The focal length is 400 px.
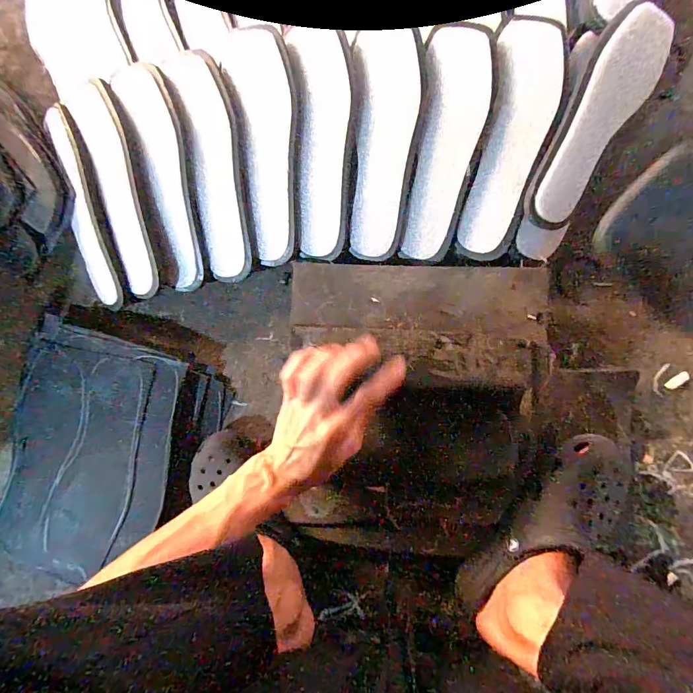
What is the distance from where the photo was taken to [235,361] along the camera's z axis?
1.744 feet

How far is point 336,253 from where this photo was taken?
1.581ft

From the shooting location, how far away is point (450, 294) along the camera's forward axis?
474 mm

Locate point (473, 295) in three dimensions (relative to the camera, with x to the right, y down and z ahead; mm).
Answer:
(150, -61, 470)

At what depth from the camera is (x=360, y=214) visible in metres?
0.470

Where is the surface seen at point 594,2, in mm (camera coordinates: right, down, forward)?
(270, -373, 431)

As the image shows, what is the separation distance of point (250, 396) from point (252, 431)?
0.151 ft

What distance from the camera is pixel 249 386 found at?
20.92 inches

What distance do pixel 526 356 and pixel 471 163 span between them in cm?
22.6

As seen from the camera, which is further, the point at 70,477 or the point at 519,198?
the point at 70,477

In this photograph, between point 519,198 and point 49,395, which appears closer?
point 519,198

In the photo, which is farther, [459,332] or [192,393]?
[192,393]

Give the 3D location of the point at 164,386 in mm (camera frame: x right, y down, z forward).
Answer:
(-233, 51, 508)

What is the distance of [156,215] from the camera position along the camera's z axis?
0.481 m

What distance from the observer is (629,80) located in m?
0.419

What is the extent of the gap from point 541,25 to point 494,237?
0.224m

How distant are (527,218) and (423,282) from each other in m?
0.135

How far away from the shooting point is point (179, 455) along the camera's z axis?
504mm

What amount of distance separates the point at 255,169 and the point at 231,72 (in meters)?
0.107

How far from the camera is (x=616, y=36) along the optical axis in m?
0.410

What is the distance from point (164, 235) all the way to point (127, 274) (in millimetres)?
72
